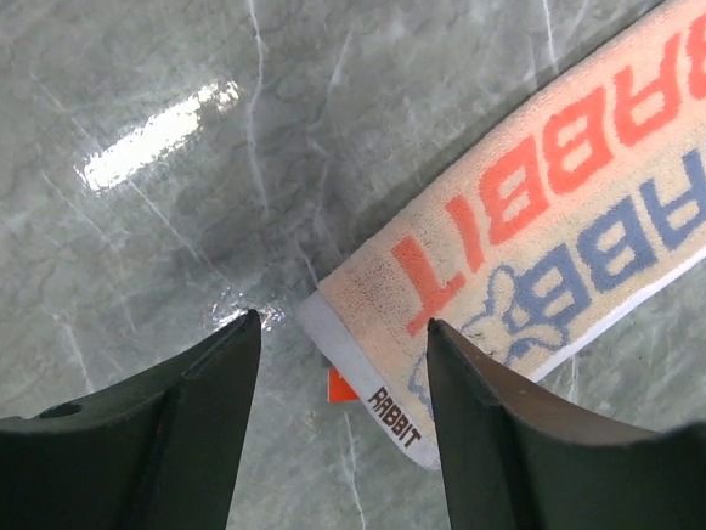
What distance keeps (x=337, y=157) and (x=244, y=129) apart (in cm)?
3.9

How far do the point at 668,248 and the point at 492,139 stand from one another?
0.399ft

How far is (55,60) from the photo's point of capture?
0.17 m

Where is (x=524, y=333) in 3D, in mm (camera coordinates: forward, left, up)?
(240, -87, -35)

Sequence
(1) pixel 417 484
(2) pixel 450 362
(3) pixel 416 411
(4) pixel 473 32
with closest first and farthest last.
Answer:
(2) pixel 450 362 → (4) pixel 473 32 → (3) pixel 416 411 → (1) pixel 417 484

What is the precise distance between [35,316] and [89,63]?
0.333 ft

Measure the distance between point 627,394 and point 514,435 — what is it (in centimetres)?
25.7

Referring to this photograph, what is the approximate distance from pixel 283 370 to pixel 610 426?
0.559 ft

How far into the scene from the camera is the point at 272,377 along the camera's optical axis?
8.76 inches

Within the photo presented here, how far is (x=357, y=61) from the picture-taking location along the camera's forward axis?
0.19 meters

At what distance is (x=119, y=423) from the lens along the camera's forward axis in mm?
67

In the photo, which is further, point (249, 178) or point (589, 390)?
point (589, 390)

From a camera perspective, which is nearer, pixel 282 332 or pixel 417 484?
pixel 282 332

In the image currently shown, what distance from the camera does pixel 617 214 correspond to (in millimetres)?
232

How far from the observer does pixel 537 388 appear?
0.09 meters

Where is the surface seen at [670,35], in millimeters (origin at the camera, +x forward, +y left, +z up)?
(212, -144, 104)

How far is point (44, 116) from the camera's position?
176mm

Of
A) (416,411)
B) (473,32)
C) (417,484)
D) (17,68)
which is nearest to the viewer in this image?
(17,68)

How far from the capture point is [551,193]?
0.22 metres

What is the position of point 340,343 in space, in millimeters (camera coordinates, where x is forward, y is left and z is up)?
(199, 5, -33)

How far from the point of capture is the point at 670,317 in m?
0.27

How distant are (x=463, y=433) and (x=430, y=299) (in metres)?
0.11

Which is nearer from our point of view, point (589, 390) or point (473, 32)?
point (473, 32)
